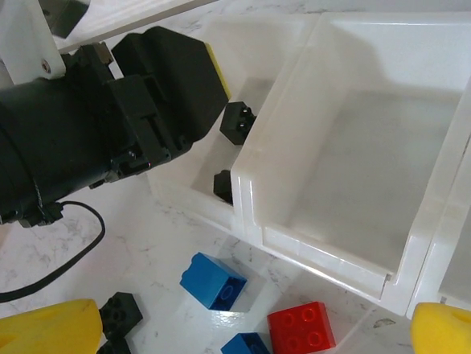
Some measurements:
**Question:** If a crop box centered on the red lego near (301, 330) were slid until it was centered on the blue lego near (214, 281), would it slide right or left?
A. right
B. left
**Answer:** B.

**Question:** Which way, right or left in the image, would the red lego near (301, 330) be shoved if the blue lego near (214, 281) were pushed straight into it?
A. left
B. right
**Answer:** B.

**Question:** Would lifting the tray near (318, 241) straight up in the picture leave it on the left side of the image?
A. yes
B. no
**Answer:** B.

